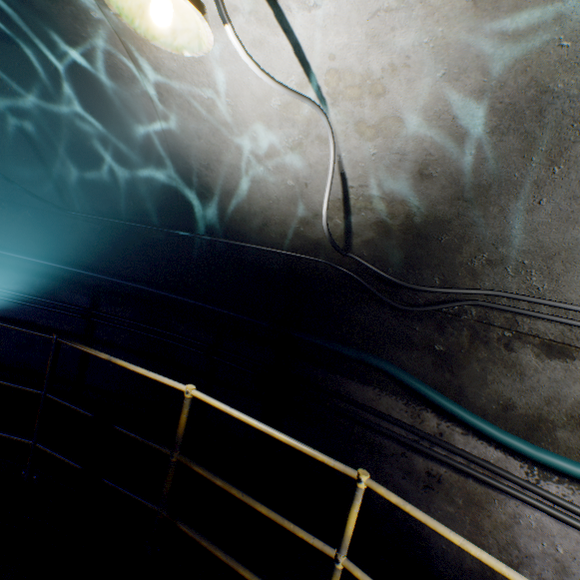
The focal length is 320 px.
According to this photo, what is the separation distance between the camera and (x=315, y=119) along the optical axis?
253cm

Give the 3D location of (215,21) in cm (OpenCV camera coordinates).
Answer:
(-51, -183, 218)

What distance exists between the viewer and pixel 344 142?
2.56 m

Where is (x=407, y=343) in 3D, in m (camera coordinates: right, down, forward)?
(1.11, 0.50, 2.99)

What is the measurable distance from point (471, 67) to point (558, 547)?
3332 millimetres

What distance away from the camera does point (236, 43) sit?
69.9 inches

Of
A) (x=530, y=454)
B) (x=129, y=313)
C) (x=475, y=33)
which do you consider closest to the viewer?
(x=475, y=33)

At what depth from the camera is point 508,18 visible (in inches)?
62.1

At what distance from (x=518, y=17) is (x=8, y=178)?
4.55 meters

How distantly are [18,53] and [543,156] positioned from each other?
14.3 feet

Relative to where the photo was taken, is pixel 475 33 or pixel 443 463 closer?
pixel 475 33

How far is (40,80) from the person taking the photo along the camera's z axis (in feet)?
10.1

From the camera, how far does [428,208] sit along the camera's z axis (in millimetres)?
2565

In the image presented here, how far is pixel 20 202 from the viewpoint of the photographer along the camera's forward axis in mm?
3899

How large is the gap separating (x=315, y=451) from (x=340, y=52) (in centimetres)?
252

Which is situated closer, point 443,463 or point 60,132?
point 443,463

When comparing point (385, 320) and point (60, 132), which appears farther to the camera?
point (60, 132)

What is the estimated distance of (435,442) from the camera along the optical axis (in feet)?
9.09

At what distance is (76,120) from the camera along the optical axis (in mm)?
3337

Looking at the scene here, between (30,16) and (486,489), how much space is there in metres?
5.34

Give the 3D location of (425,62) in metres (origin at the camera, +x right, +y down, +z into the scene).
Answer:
(0.81, -1.36, 1.90)

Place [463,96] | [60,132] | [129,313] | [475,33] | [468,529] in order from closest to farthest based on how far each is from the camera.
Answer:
1. [475,33]
2. [463,96]
3. [468,529]
4. [60,132]
5. [129,313]

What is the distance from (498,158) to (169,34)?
211 centimetres
